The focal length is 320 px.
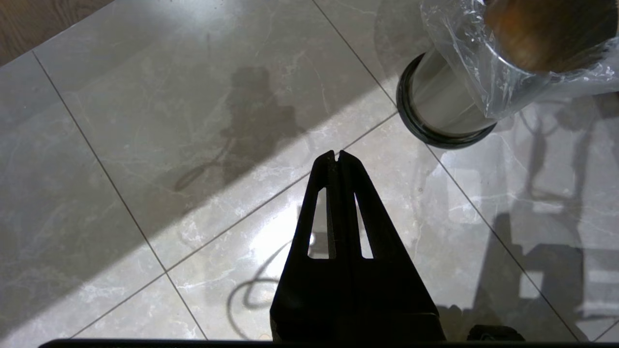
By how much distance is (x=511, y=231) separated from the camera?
66.1 centimetres

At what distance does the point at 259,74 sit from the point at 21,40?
56.6 centimetres

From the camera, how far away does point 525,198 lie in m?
0.671

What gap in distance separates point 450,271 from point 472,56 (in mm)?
433

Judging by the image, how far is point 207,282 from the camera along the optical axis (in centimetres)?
63.8

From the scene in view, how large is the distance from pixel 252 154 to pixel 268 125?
7.4 cm

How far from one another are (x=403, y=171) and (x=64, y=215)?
734 millimetres

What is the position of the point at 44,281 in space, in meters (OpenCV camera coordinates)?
(-0.551, 0.207, 0.648)

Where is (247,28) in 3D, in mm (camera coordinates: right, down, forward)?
(-146, -359, 737)

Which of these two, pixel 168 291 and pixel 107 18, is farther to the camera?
pixel 107 18

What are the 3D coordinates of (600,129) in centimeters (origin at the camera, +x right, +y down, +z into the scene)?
(64.3, -11.6, 69.1)

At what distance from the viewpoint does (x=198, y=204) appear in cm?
66.3

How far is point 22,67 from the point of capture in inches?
28.18

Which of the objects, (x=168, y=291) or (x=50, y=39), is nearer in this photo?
(x=168, y=291)

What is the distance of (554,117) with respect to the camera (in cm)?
69.6

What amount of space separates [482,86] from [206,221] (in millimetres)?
549

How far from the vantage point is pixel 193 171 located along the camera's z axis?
674 millimetres

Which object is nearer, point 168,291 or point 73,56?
point 168,291

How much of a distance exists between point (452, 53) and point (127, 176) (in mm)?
656

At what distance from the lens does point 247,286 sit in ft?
2.093

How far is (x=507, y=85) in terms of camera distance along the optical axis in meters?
0.401
